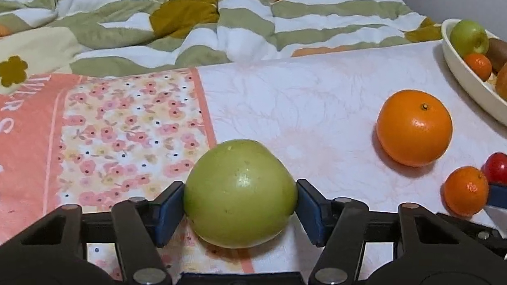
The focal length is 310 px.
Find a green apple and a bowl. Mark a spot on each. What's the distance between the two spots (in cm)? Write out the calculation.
Green apple: at (239, 194), depth ≈ 12.5 cm
Bowl: at (482, 91), depth ≈ 23.5 cm
Difference in the image plane ≈ 24.6 cm
Depth difference = 23.5 − 12.5 = 11.0 cm
Distance = √(difference in the image plane² + depth difference²) = √(24.6² + 11.0²) = 26.9 cm
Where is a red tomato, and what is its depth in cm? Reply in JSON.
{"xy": [498, 168], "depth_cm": 18.1}
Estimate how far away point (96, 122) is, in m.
0.203
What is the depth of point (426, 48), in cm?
32.5
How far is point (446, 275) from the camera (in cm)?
5.3
